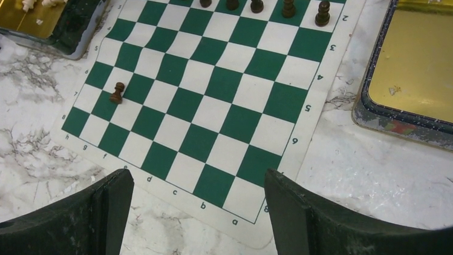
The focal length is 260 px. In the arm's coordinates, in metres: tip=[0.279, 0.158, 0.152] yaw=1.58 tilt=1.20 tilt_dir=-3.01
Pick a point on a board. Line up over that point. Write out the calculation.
Board: at (225, 71)
Going straight down, the gripper lands at: (242, 196)
Gap right in the picture ~ -0.013 m
Gap up in the picture ~ 0.145 m
Picture right, in the arm's axes = (cos(yaw), sin(yaw)) = (cos(1.58), sin(1.58)) = (-0.009, 1.000)
Picture up, in the arm's axes = (-sin(yaw), cos(yaw)) = (-1.000, -0.009)
Move = gap right * picture right + gap up * picture up = -0.013 * (-0.009, 1.000) + 0.145 * (-1.000, -0.009) = (-0.145, -0.014) m
New position = tip + move = (0.279, 0.158) + (-0.145, -0.014) = (0.134, 0.144) m
Length of the move = sqrt((-0.145)**2 + (-0.014)**2) = 0.146 m
Lined up before the move (within 0.02 m)? 0.146 >= 0.02, so no
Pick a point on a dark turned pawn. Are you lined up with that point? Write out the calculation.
Dark turned pawn: at (255, 8)
Going straight down, the gripper lands at: (242, 196)
Gap right in the picture ~ 0.030 m
Gap up in the picture ~ 0.221 m
Picture right, in the arm's axes = (cos(yaw), sin(yaw)) = (cos(1.58), sin(1.58)) = (-0.009, 1.000)
Picture up, in the arm's axes = (-sin(yaw), cos(yaw)) = (-1.000, -0.009)
Move = gap right * picture right + gap up * picture up = 0.030 * (-0.009, 1.000) + 0.221 * (-1.000, -0.009) = (-0.221, 0.028) m
New position = tip + move = (0.279, 0.158) + (-0.221, 0.028) = (0.058, 0.186) m
Length of the move = sqrt((-0.221)**2 + 0.028**2) = 0.223 m
Lined up (within 0.02 m)? 0.223 >= 0.02, so no
